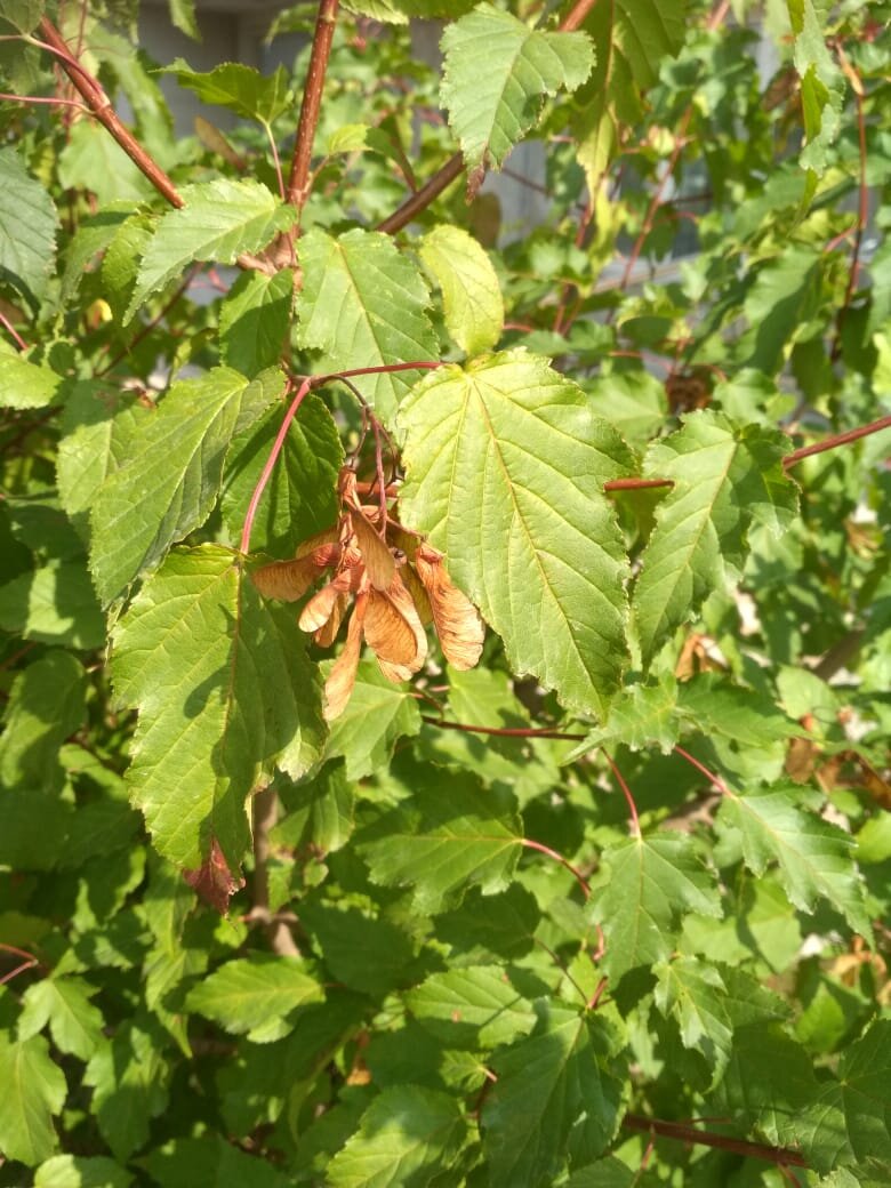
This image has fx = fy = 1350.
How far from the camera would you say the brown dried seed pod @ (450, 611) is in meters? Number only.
0.249
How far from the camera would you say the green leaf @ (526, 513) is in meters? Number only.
0.247
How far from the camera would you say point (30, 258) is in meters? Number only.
0.317
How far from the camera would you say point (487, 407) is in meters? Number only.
0.253
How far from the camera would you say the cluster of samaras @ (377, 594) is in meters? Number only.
0.241
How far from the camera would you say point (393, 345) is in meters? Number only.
0.277
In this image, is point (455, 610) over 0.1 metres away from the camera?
Yes.
